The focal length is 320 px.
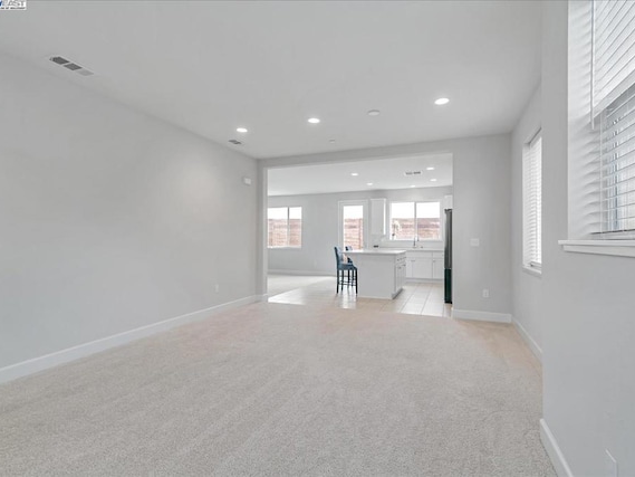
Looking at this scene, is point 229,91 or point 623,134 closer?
point 623,134

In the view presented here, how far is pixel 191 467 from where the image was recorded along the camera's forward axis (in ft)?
5.29

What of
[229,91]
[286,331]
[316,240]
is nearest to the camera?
[229,91]

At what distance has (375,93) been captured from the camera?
3.23m

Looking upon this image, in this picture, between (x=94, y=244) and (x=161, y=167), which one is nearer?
(x=94, y=244)

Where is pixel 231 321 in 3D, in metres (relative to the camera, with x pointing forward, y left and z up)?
(4.51, 1.18, -1.14)

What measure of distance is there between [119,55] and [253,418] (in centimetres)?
294

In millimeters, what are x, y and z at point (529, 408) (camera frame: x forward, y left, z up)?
(2126, -1422, -1136)

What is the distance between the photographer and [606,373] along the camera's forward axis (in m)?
1.09

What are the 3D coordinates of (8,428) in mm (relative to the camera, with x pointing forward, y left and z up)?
(1993, 1855, -1140)

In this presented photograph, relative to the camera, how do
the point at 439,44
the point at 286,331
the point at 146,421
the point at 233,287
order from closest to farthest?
the point at 146,421 < the point at 439,44 < the point at 286,331 < the point at 233,287

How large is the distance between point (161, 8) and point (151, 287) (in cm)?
294

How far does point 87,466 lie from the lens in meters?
1.63

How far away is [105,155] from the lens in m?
3.43

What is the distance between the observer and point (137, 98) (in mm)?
3470

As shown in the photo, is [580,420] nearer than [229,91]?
Yes

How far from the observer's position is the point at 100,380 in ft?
8.69

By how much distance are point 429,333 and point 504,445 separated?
2176mm

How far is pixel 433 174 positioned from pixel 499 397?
5859mm

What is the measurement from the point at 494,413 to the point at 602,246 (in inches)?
58.5

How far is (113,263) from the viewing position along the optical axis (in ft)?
11.5

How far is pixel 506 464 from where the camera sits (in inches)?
63.2

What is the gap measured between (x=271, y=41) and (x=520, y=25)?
5.72ft
